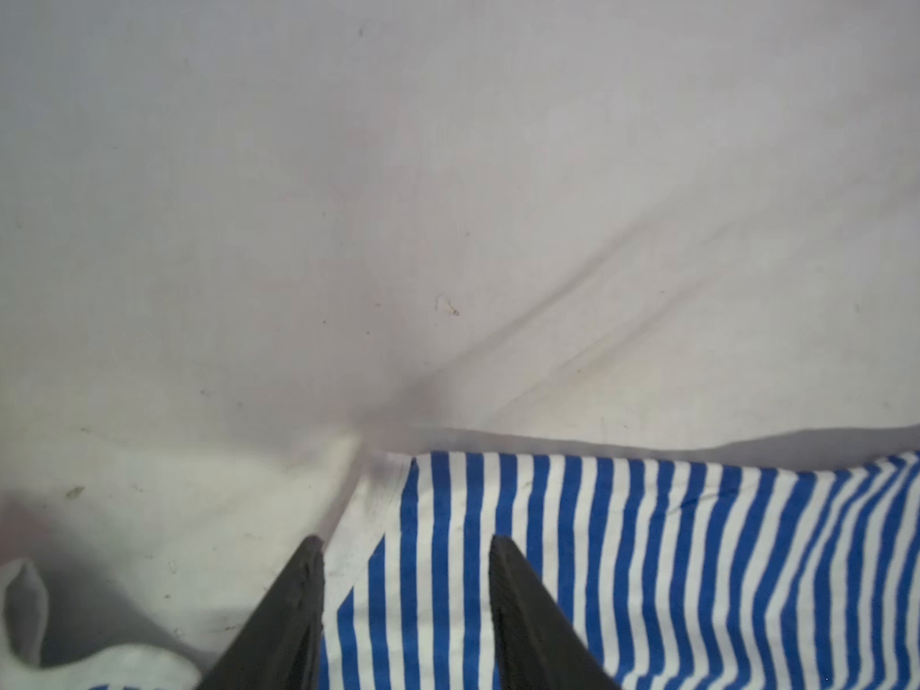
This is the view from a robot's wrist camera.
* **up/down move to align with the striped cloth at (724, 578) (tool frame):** Down: 33 millimetres.
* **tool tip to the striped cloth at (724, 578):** 109 millimetres.
